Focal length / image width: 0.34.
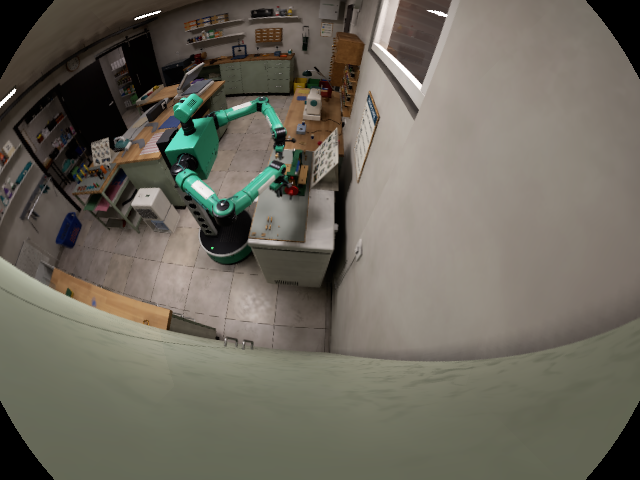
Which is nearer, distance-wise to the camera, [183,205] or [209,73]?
[183,205]

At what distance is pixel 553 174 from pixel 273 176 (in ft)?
3.37

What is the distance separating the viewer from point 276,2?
222.5cm

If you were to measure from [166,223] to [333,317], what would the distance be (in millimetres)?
1981

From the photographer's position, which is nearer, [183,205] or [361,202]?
[361,202]

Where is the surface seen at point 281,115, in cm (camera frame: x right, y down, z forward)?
(-69.5, -224.7, 340.7)

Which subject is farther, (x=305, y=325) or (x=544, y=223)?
(x=305, y=325)

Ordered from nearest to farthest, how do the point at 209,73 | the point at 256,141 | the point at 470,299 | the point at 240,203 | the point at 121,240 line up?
the point at 470,299 < the point at 240,203 < the point at 121,240 < the point at 256,141 < the point at 209,73

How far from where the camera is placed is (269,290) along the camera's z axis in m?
1.95

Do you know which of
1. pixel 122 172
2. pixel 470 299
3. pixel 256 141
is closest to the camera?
pixel 470 299

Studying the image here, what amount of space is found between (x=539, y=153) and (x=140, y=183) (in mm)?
2881

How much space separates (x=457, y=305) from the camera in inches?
12.11

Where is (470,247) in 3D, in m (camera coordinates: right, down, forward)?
(0.246, 0.012, 0.293)

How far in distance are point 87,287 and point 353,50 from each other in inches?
100.33

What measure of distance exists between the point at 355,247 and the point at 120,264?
274.5 cm

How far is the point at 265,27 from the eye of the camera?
2.72 m

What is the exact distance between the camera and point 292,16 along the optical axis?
240.4 cm

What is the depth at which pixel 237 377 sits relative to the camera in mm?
144

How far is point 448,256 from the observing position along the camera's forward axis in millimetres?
354

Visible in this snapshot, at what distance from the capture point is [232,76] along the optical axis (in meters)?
3.29

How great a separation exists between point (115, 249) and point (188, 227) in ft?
3.95

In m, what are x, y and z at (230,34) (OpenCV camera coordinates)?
(-1.829, -4.199, 2.694)

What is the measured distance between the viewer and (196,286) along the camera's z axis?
1.88m
